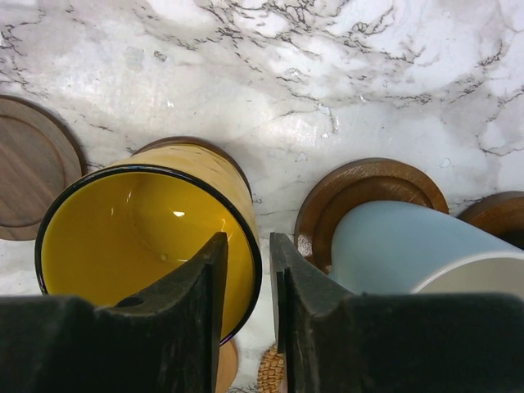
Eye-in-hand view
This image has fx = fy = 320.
- Find: distance between gripper tips and the yellow cup at (126, 224). Report lengths in centimeters. Just the number.
= 8.4
- how much distance between gripper fingers and the light blue cup at (391, 247)
Report lengths in centimeters. Just the number.
= 6.4
